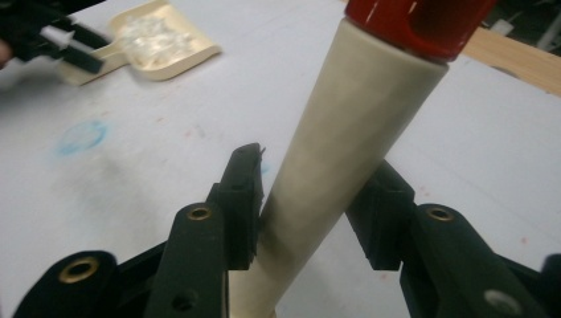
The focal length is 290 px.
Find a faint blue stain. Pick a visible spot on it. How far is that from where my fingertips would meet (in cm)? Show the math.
Where the fingertips would meet: pixel (302, 175), depth ≈ 11.2 cm
Faint blue stain: pixel (82, 137), depth ≈ 31.1 cm
Ahead = object depth − fingertip depth = 31.1 − 11.2 = 19.9 cm
Right of the fingertips ≈ -22.3 cm
Down from the fingertips ≈ -3.0 cm
Total distance = √(ahead² + right² + down²) = √(19.9² + (-22.3)² + (-3.0)²) = 30.0 cm
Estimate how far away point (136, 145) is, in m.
0.297
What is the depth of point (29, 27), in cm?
30.3
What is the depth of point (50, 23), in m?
0.341
